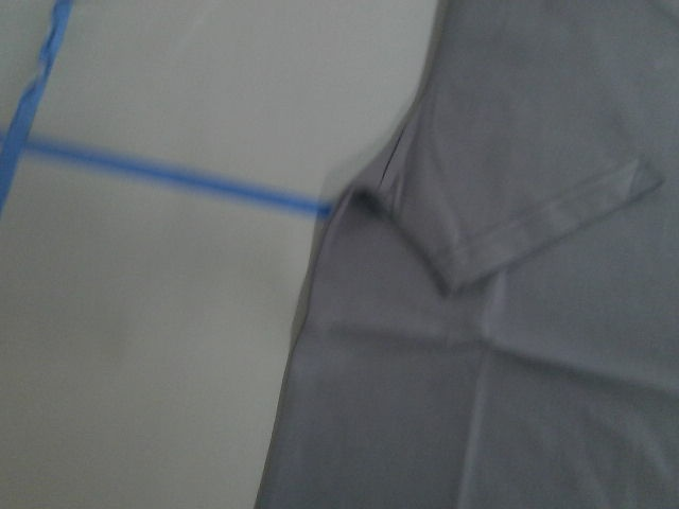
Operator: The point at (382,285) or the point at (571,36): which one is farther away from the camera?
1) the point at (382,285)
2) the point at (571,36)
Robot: 2)
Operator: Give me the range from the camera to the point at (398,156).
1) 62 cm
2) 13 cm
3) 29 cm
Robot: 3)
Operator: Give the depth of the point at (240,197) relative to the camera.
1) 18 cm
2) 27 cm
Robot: 2)
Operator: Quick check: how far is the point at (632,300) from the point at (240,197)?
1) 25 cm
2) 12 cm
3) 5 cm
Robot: 1)
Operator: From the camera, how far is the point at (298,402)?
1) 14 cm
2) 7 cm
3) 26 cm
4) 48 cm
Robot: 3)
